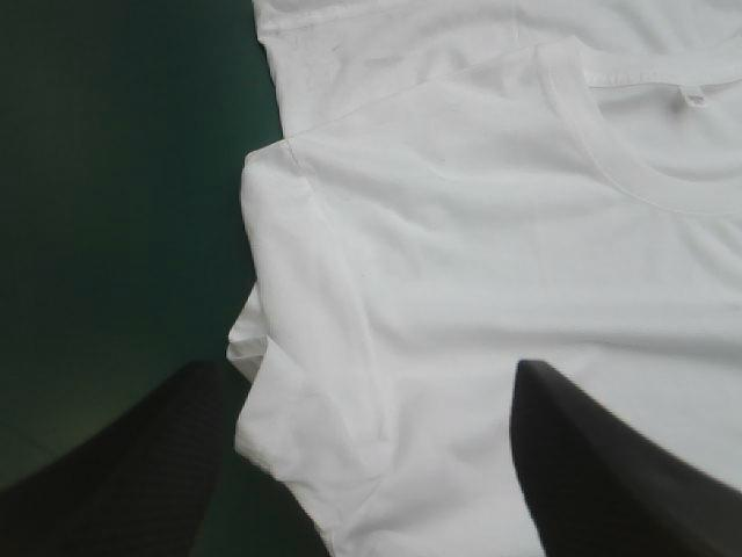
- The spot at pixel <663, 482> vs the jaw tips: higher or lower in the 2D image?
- Lower.
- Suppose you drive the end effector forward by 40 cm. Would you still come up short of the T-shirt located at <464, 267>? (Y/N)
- N.
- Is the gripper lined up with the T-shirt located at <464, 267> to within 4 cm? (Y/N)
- N.
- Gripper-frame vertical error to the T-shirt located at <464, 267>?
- Down by 5.3 cm.
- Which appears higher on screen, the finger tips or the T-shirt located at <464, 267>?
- The T-shirt located at <464, 267>.
